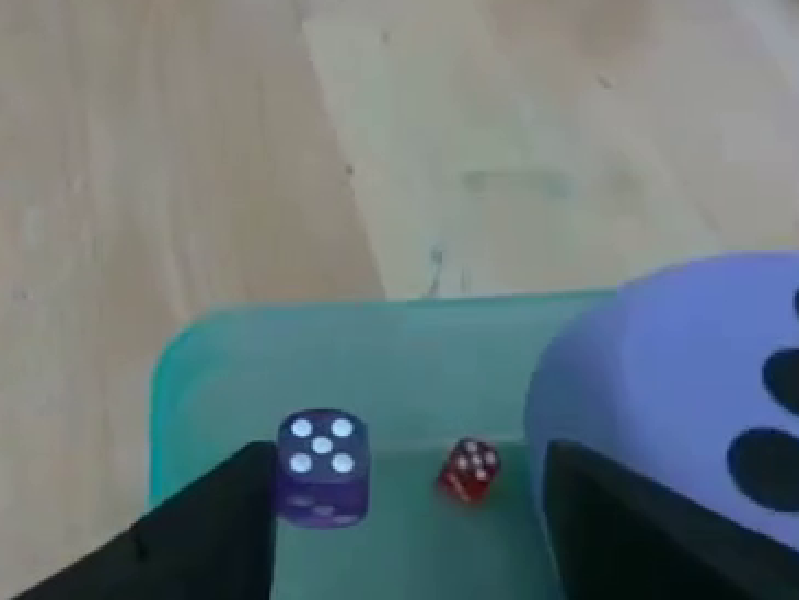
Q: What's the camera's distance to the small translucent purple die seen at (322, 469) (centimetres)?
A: About 10.0 centimetres
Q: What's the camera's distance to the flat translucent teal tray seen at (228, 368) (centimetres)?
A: About 21.3 centimetres
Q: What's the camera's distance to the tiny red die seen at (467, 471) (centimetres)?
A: About 20.3 centimetres
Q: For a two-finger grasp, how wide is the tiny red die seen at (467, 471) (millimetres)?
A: About 15 millimetres
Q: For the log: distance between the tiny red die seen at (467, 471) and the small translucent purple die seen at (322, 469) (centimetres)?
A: About 11.1 centimetres
